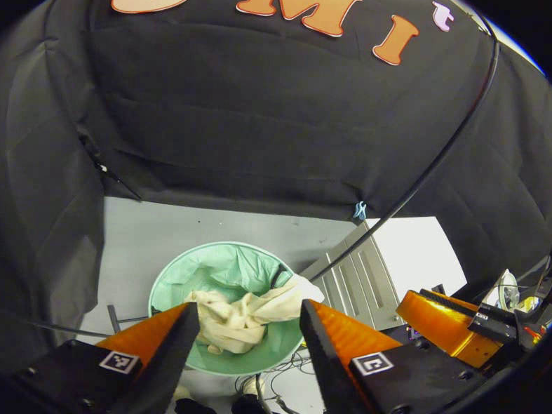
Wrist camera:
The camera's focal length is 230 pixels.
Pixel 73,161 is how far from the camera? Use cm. 61.9cm
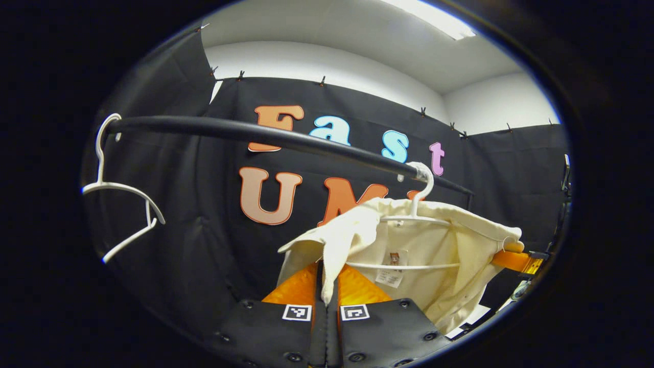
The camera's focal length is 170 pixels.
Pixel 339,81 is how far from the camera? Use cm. 102.3cm
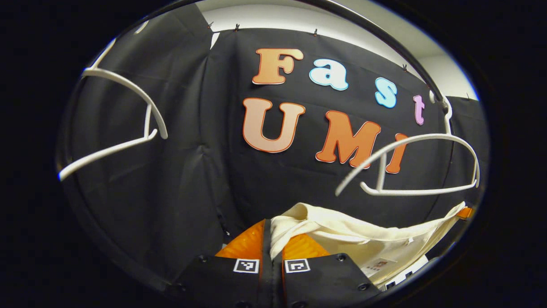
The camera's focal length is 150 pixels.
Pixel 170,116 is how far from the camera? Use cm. 55.0cm
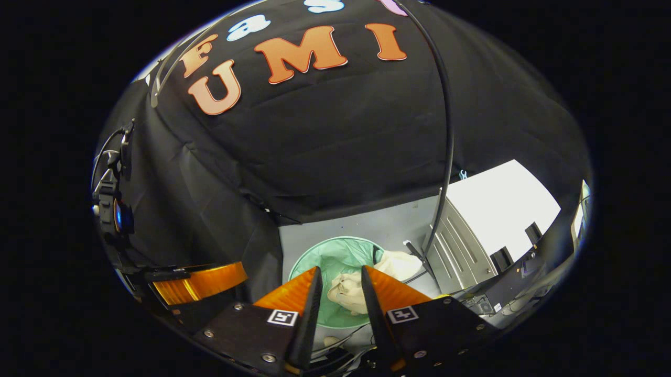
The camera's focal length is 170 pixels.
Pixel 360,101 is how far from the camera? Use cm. 70.0cm
